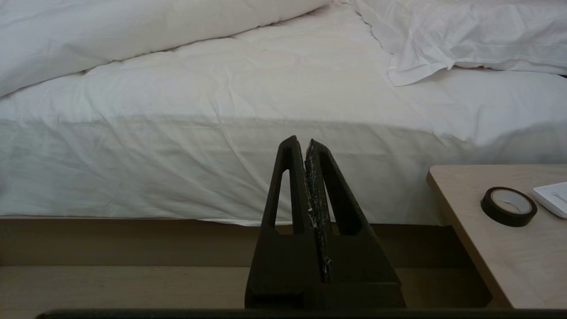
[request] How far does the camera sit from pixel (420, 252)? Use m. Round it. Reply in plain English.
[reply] Roughly 0.79 meters.
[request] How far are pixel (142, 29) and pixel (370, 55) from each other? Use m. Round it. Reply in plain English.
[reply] Looks like 0.50 meters.
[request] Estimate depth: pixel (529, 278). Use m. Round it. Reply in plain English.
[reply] 0.30 meters or so.
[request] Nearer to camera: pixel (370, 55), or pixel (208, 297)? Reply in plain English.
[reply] That would be pixel (370, 55).
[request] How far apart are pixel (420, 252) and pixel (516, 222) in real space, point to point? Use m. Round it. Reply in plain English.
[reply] Somewhere around 0.49 meters.
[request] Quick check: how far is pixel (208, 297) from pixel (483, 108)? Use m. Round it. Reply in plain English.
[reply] 0.78 meters
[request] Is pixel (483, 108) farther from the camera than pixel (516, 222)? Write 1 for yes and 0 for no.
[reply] 1
